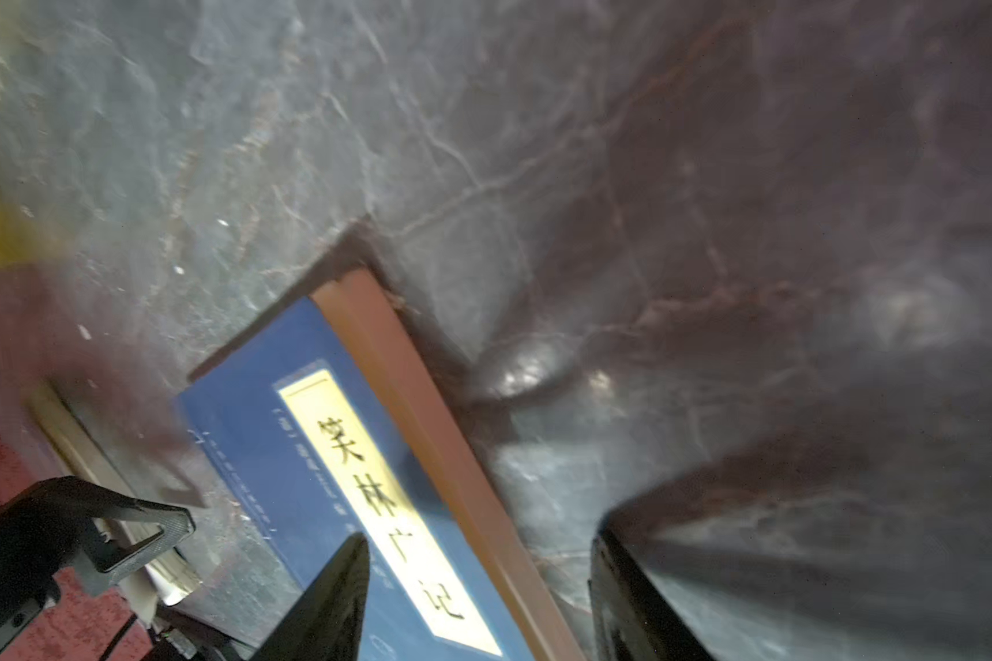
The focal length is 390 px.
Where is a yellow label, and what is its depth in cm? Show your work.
Location: (329, 421)
Opposite edges: (302, 378), (470, 646)
Apparent size = √((470 - 302)² + (646 - 378)²) = 316 px
True size ≈ 8.6 cm
Distance = focal length × true size / apparent size = 390 × 8.6 / 316 = 10.6 cm
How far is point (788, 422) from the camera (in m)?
0.06
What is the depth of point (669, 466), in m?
0.08
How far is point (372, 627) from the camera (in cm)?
14.5
